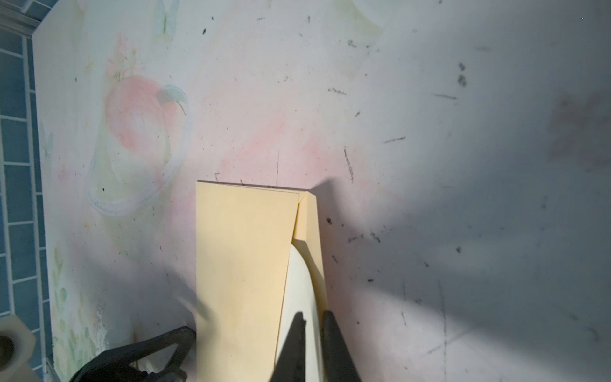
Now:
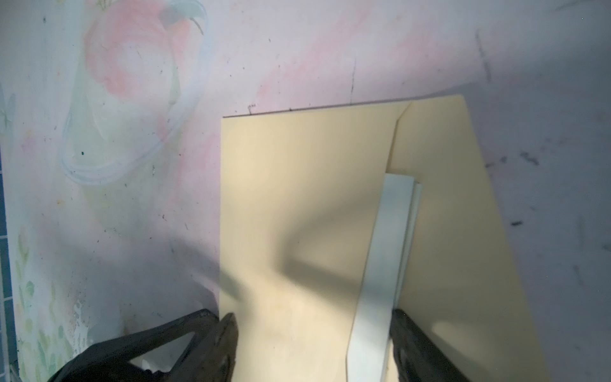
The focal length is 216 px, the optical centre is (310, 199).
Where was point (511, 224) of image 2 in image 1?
[367, 281]
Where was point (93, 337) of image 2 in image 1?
[109, 340]
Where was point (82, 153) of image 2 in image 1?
[103, 189]
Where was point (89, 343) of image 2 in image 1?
[106, 344]
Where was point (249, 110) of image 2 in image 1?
[215, 176]
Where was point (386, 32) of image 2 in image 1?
[295, 138]
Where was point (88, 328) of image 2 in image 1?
[107, 331]
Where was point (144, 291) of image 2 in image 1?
[147, 304]
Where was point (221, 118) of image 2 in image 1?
[196, 181]
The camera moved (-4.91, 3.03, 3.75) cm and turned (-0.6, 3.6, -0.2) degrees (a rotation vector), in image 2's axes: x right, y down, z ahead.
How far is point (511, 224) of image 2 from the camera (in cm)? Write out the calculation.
In image 1: (367, 281)
Lens distortion: small, but non-square pixels can throw off triangulation
Depth ~ 7.7 cm
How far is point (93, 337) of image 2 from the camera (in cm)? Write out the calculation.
In image 1: (109, 340)
Lens distortion: small, but non-square pixels can throw off triangulation
Depth ~ 25.3 cm
